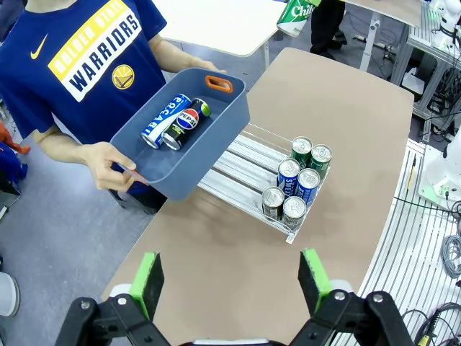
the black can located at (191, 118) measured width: 5 cm
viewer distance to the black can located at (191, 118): 56 cm
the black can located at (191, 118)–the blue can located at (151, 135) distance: 10 cm
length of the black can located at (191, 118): 13 cm
